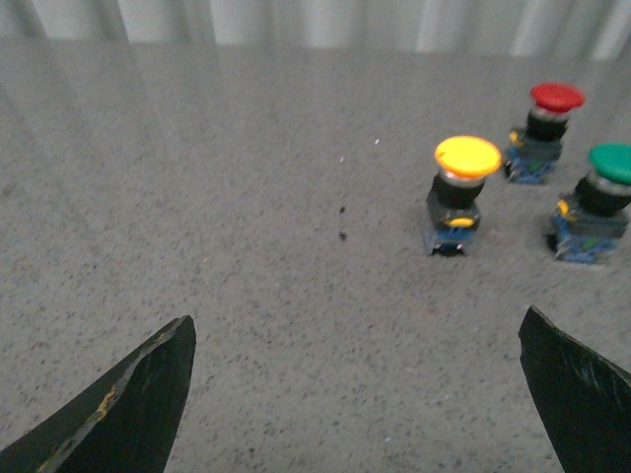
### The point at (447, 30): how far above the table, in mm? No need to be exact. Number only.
30

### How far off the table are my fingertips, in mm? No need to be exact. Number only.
111

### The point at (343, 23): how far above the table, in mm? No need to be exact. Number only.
36

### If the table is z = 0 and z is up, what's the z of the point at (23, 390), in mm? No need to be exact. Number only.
0

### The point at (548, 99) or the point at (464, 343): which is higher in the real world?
point at (548, 99)

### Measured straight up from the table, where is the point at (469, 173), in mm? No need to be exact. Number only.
69

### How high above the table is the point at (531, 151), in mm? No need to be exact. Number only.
31

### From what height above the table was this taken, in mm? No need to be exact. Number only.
196

